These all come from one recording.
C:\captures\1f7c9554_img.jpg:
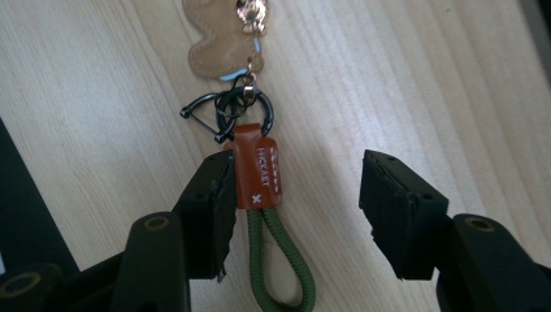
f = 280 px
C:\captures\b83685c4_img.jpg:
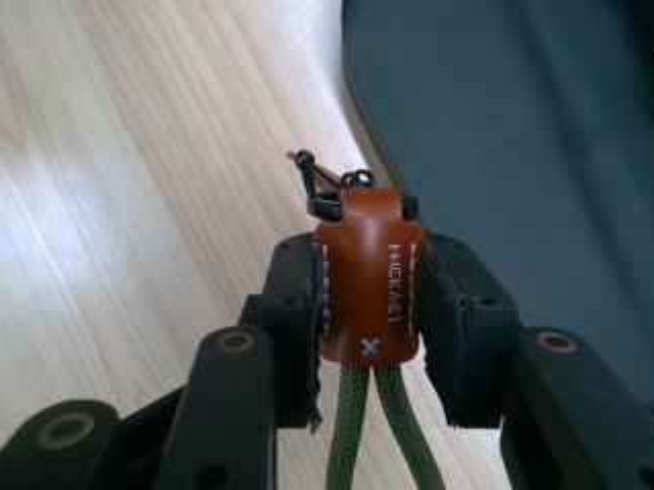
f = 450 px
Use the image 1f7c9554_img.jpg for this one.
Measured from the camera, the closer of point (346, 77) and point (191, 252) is point (191, 252).
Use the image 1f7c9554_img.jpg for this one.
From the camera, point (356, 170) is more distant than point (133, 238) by 8 centimetres.
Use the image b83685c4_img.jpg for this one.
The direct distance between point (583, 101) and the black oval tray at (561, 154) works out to 3 centimetres.
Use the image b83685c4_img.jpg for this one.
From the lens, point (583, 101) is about 23 centimetres away.
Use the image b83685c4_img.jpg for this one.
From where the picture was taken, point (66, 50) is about 23 centimetres away.
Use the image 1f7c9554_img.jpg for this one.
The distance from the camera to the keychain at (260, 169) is 13 centimetres.
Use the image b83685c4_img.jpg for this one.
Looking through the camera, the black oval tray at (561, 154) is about 23 centimetres away.
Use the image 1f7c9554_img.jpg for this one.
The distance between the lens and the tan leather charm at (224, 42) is 14 centimetres.
